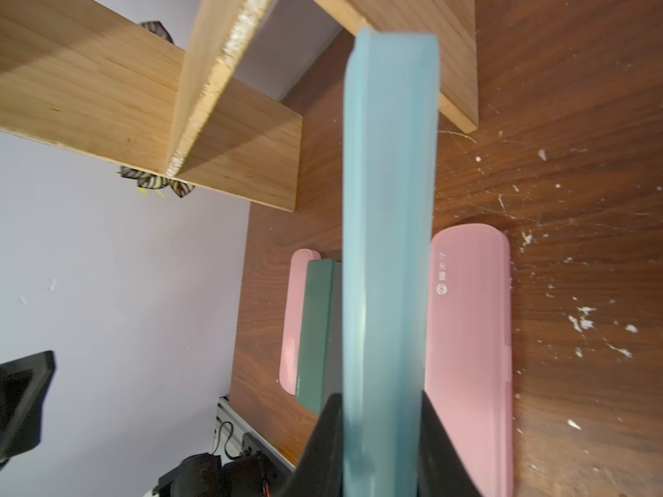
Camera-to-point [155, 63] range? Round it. Around 47 cm.
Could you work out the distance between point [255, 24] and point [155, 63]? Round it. Around 38 cm.
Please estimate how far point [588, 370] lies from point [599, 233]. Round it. Around 9 cm.
